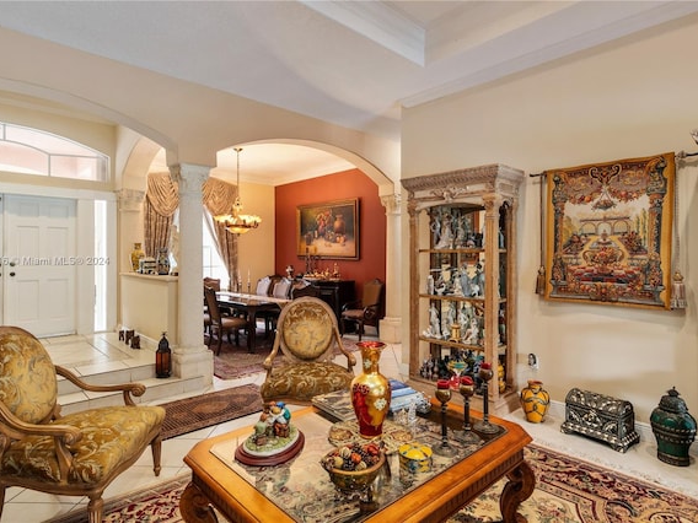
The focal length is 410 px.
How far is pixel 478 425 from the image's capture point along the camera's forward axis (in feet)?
7.13

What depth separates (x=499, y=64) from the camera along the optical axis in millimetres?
3601

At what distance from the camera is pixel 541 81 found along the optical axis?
3.48 m

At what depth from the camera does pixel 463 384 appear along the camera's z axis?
2037 mm

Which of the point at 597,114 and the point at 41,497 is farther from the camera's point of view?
the point at 597,114

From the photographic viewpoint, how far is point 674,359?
2.89m

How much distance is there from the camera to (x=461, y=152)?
13.2 feet

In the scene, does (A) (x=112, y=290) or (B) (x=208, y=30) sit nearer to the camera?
(B) (x=208, y=30)

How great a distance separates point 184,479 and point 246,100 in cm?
367

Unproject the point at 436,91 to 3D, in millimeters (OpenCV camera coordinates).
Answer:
(885, -1717, 4114)

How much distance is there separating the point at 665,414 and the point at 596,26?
2776 mm

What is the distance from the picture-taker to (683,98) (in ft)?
9.27

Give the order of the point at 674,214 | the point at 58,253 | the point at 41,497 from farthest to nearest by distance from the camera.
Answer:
the point at 58,253 → the point at 674,214 → the point at 41,497

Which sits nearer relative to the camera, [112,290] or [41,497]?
[41,497]

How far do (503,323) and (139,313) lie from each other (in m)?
4.44

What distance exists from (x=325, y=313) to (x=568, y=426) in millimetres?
2113

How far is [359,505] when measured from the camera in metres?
1.48

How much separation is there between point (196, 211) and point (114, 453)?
8.89ft

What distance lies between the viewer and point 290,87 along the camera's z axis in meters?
4.19

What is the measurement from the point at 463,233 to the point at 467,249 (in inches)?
10.7

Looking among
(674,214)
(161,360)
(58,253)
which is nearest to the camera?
(674,214)

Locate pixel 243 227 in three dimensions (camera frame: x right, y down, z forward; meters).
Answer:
(-1.82, -0.59, 7.04)

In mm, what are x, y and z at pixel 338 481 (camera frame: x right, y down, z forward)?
(-38, 785, 1447)
